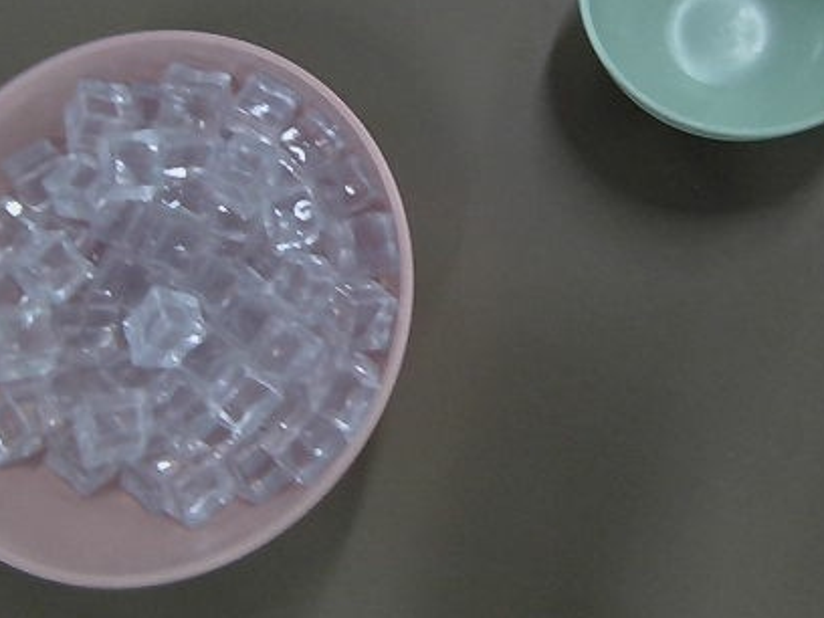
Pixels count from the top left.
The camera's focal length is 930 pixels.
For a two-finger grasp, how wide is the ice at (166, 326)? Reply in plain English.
Probably around 3.1 centimeters.
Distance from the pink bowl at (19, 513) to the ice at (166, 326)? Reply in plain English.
Around 8.4 centimeters.
